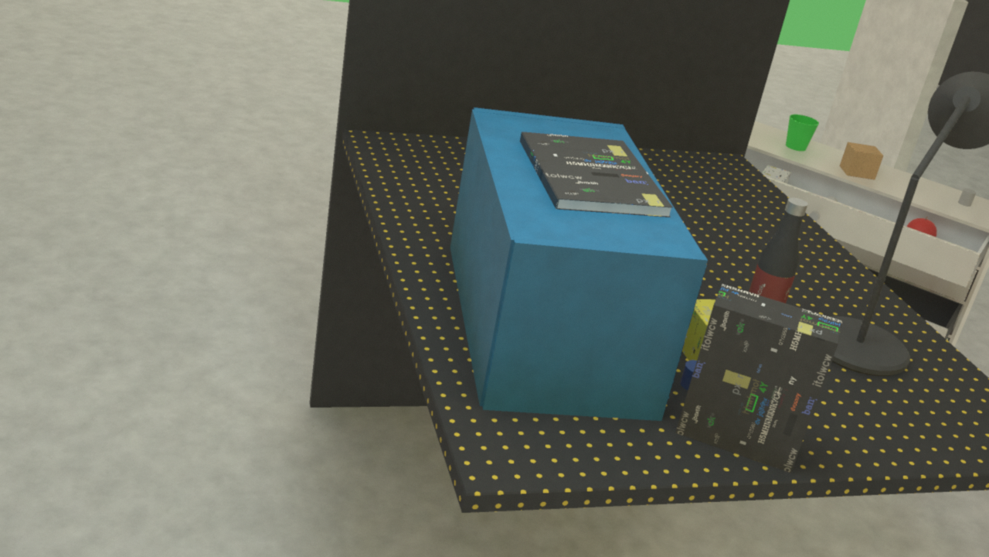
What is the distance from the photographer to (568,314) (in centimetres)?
136.4

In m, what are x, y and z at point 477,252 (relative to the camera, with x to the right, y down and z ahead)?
(-0.024, -0.037, 1.543)

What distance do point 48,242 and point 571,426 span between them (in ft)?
7.003

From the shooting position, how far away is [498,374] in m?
1.396

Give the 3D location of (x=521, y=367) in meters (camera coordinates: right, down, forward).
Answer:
(0.036, 0.115, 1.395)

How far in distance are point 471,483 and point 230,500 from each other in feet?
3.600

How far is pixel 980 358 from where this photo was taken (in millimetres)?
3338

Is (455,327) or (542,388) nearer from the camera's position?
(542,388)

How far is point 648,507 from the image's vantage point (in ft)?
7.960

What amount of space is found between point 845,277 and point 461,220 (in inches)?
29.68

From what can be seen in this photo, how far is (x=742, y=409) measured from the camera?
4.579ft

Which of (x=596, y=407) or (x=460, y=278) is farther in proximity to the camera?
(x=460, y=278)

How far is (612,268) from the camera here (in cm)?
133.9

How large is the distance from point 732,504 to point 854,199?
1.037m

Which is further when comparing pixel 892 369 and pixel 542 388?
pixel 892 369

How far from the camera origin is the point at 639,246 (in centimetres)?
135.5

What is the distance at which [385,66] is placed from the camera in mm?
2183
